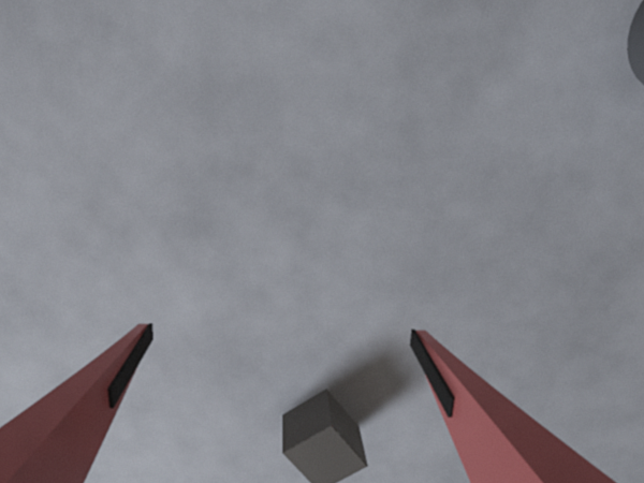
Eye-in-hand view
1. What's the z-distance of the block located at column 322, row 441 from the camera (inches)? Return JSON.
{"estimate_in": 10.4}
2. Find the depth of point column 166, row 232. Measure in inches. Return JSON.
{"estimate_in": 9.6}
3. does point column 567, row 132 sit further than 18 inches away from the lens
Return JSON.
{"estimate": false}
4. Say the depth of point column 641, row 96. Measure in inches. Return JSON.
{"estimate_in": 9.6}
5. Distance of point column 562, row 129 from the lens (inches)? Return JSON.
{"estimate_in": 9.7}
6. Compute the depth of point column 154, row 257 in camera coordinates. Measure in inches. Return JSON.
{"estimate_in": 9.8}
